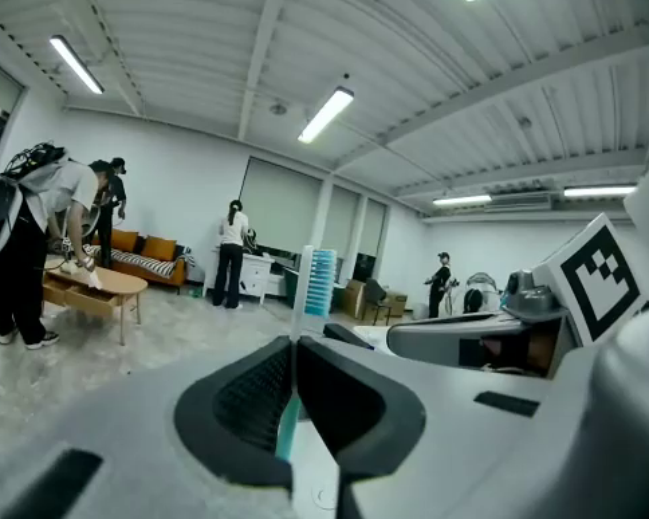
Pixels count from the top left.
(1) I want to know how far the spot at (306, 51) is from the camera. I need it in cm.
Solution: about 131.9 cm
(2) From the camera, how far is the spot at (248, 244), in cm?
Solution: about 303.8 cm
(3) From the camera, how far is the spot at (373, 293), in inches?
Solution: about 141.0 in
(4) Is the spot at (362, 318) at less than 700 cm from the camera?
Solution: yes
